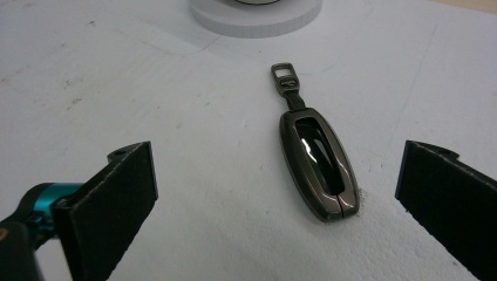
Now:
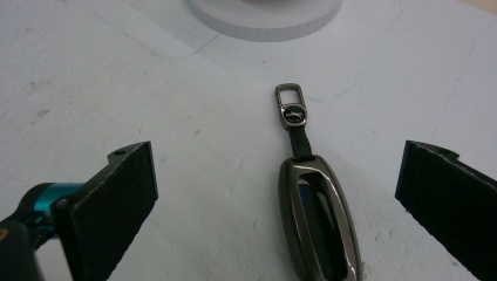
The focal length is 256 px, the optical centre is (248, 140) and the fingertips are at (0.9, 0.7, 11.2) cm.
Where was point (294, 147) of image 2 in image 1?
[290, 104]
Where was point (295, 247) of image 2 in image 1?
[298, 174]
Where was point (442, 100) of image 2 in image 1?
[414, 67]
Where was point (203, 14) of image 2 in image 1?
[206, 21]
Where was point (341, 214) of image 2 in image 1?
[336, 147]
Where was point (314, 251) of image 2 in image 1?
[314, 173]
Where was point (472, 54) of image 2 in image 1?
[436, 33]
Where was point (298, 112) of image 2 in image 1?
[291, 81]
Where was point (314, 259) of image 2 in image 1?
[315, 179]
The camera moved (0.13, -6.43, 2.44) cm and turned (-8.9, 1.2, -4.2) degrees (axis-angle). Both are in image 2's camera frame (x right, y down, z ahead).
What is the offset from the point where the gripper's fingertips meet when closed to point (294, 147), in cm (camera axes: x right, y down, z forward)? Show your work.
In image 1: (290, 104)
Lens distortion: small
Corrected for the turn = (290, 104) rotated by (8.9, -1.2, 4.2) degrees = (290, 66)
Parallax in y = 66 - 147 = -81 px
Pixels from centre = 66 - 140 = -74 px
Depth = (focal length * move down - pixels from centre * move ahead) / parallax = (256 * (-6.43) - (-74) * 2.44) / (-81) = (-1646.08 - (-180.56)) / (-81) = -1465.52 / (-81) = 18.1 cm
Right of the camera = (x - centre x) * depth / focal length = (294 - 248) * 18.1 / 256 = 3.3 cm
Down from the camera = (y - centre y) * depth / focal length = (147 - 140) * 18.1 / 256 = 0.5 cm
From the fingertips = (right, down, depth) - fingertips = (3.3, 0.5, 18.1) - (0.9, 0.7, 11.2) = (2.4, -0.2, 6.9) cm
Would the fingertips close on that exact spot? no
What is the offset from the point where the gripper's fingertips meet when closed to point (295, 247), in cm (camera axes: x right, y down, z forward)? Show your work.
In image 1: (298, 174)
Lens distortion: small
Corrected for the turn = (298, 174) rotated by (8.9, -1.2, 4.2) degrees = (291, 137)
Parallax in y = 137 - 247 = -110 px
Pixels from centre = 137 - 140 = -3 px
Depth = (focal length * move down - pixels from centre * move ahead) / parallax = (256 * (-6.43) - (-3) * 2.44) / (-110) = (-1646.08 - (-7.32)) / (-110) = -1638.76 / (-110) = 14.9 cm
Right of the camera = (x - centre x) * depth / focal length = (295 - 248) * 14.9 / 256 = 2.7 cm
Down from the camera = (y - centre y) * depth / focal length = (247 - 140) * 14.9 / 256 = 6.2 cm
From the fingertips = (right, down, depth) - fingertips = (2.7, 6.2, 14.9) - (0.9, 0.7, 11.2) = (1.8, 5.5, 3.7) cm
Would the fingertips close on that exact spot? no
